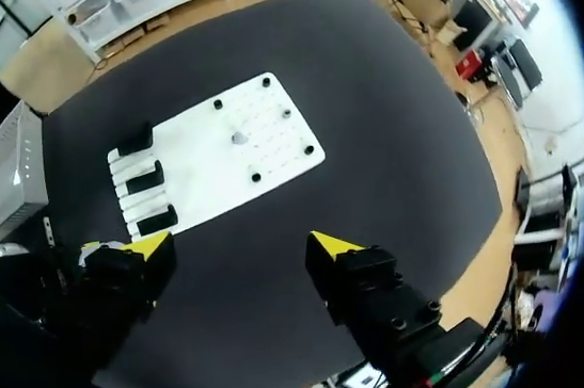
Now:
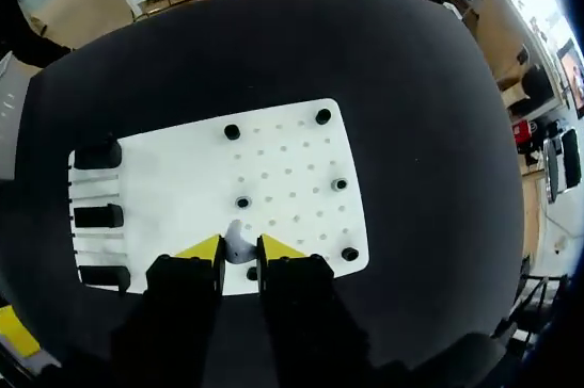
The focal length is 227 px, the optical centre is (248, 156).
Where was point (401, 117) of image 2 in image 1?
[318, 70]
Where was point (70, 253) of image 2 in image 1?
[124, 225]
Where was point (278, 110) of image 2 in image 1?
[240, 87]
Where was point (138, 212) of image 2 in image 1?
[173, 170]
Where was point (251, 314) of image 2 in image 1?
[264, 212]
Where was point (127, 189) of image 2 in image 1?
[162, 158]
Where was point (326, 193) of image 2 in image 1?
[281, 121]
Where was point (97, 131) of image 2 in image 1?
[128, 130]
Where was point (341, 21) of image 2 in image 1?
[266, 25]
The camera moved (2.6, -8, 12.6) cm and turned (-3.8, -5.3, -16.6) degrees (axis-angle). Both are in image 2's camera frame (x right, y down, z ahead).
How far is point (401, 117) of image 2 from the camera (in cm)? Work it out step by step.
Match in image 1: (318, 70)
Lens distortion: too large to triangulate
Depth by eye ≈ 19.2 cm
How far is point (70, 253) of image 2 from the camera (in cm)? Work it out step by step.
Match in image 1: (124, 225)
Lens distortion: too large to triangulate
Depth by eye ≈ 18.8 cm
